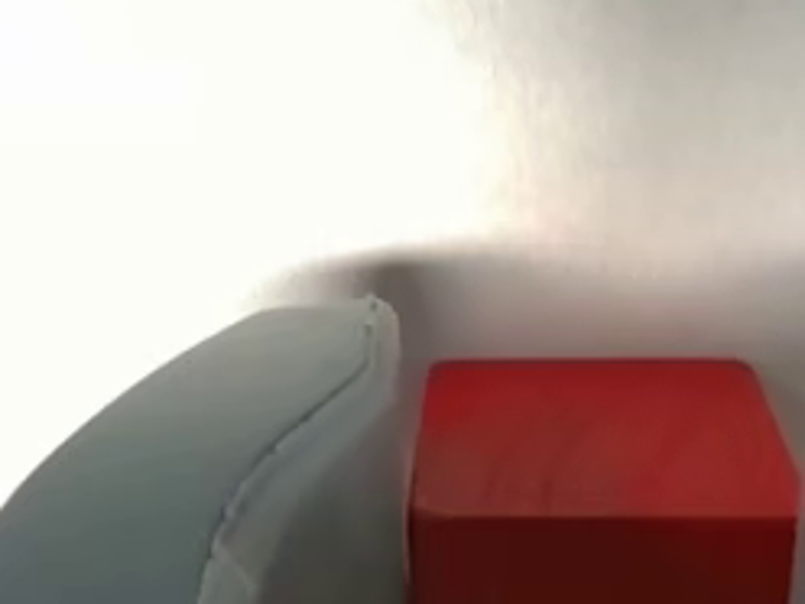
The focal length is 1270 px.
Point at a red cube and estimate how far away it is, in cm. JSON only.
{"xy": [602, 501], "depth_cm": 12.5}
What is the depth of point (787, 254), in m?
0.15
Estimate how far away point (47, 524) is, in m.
0.10
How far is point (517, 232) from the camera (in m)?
0.15
